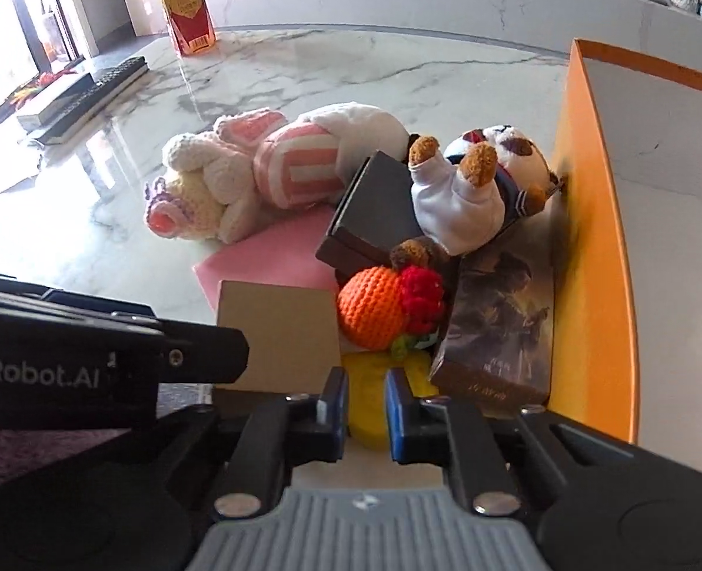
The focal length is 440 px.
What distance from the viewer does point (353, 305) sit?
0.616 feet

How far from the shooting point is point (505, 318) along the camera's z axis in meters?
0.19

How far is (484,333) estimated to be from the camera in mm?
184

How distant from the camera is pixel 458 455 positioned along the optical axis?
70 mm

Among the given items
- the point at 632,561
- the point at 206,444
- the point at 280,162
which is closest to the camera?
the point at 632,561

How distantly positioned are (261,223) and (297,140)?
2.25 inches

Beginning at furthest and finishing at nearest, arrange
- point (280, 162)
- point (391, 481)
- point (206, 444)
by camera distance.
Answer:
point (280, 162), point (391, 481), point (206, 444)

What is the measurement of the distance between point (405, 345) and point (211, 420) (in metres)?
0.12

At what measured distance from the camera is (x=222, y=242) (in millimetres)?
287

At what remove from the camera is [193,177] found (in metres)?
0.25

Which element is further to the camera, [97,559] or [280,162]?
[280,162]

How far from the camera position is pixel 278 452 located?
2.85 inches

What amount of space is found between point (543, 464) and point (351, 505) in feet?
0.11

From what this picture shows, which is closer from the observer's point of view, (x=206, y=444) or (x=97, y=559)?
(x=97, y=559)

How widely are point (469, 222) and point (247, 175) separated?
0.14m

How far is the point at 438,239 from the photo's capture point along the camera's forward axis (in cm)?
19.8

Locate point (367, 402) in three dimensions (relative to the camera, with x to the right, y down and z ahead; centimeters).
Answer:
(0.7, 5.2, 18.9)

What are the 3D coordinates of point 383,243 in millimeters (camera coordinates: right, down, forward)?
(15, -20, 201)

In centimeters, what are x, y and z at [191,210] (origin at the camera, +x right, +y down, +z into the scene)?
(-9.5, -4.4, 24.6)

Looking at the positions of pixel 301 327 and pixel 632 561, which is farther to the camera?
pixel 301 327

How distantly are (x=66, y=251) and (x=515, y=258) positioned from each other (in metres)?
0.34

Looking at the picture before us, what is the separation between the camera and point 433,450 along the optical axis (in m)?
0.08

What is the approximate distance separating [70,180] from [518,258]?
432 mm
